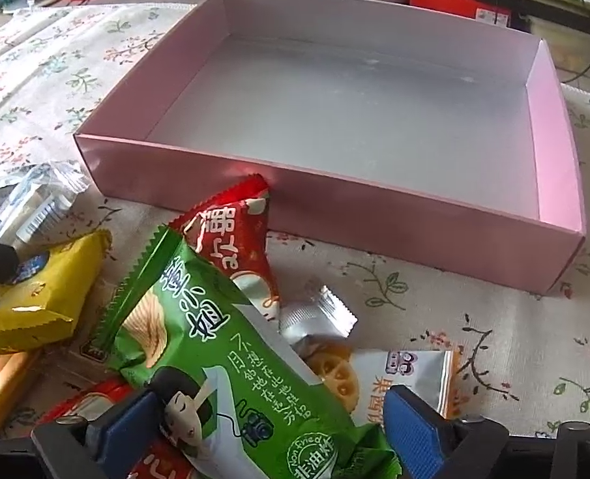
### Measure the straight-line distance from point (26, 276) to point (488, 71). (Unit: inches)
About 12.6 inches, straight-line.

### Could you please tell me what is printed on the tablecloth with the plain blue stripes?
The tablecloth isn't striped; it is a pale cloth printed with small flowers and leafy stems.

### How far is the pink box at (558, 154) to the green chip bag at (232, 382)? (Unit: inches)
approx 8.3 inches

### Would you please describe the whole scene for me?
An open, empty pink box with a pale interior sits on a table. In front of it are several snack packets in green, red, yellow and silvery wrappers, with the green one lying on top near the gripper. The gripper's dark and blue fingers are visible along the bottom edge.

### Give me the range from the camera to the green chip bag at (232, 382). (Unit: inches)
Estimated at 5.4 inches.

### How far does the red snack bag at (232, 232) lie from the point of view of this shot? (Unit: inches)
Roughly 7.8 inches.

